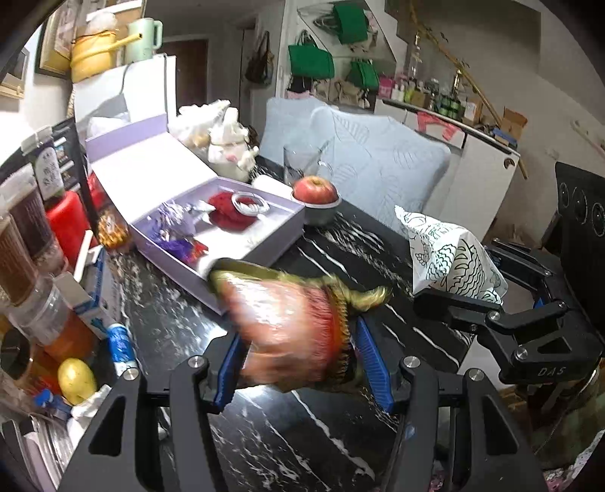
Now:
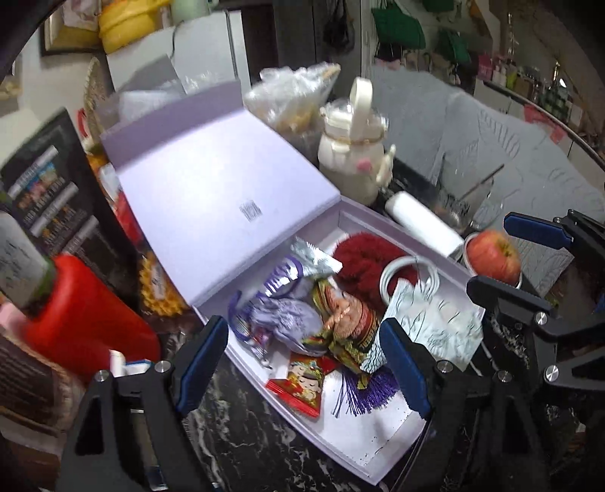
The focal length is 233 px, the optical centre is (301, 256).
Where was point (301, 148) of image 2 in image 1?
[200, 155]
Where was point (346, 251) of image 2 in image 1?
[212, 198]
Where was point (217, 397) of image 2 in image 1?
[136, 281]
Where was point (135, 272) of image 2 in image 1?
[95, 224]
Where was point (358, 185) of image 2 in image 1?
[230, 170]
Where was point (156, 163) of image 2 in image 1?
[115, 160]
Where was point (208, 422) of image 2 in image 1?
[128, 296]
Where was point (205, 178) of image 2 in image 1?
[142, 168]
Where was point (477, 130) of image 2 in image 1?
[333, 130]
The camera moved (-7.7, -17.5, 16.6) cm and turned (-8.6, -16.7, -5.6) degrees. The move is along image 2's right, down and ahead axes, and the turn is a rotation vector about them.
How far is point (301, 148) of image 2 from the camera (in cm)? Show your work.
Match in image 1: (200, 155)
Lens distortion: too large to triangulate
Estimated depth ≈ 38.5 cm
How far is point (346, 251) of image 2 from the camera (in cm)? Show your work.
Match in image 1: (212, 198)
Lens distortion: too large to triangulate
Estimated depth ≈ 24.5 cm
